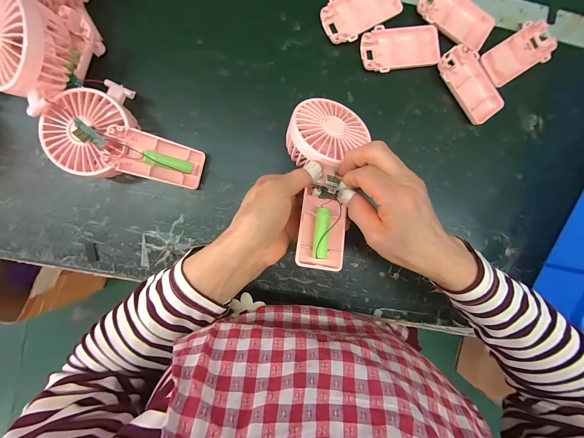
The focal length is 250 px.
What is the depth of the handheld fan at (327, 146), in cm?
25.9
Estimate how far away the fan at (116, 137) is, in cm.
27.7
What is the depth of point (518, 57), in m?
0.318
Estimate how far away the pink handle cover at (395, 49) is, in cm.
31.1
